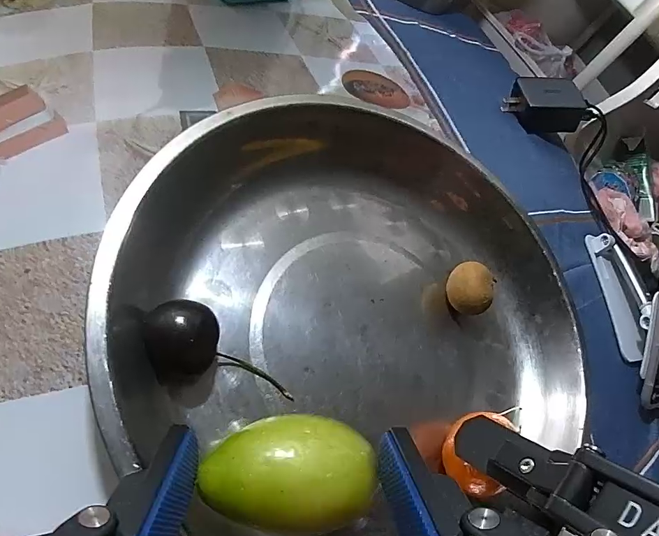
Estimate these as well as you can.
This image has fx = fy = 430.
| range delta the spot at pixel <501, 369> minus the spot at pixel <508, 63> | -22.9 cm |
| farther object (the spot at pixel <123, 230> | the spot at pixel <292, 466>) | the spot at pixel <123, 230> |
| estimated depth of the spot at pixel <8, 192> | 14.5 cm |
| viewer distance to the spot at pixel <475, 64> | 38.8 cm |
